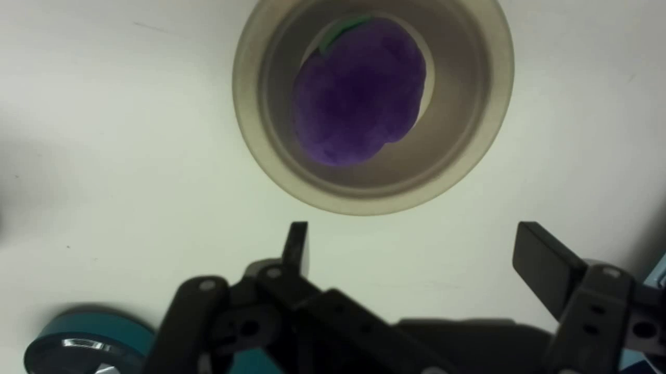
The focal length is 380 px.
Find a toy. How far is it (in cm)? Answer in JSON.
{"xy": [359, 94], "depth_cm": 19.7}
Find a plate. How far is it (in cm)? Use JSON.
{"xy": [363, 204], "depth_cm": 25.1}
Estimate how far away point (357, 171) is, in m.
0.26
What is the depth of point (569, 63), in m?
0.24
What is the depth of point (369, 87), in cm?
19.6
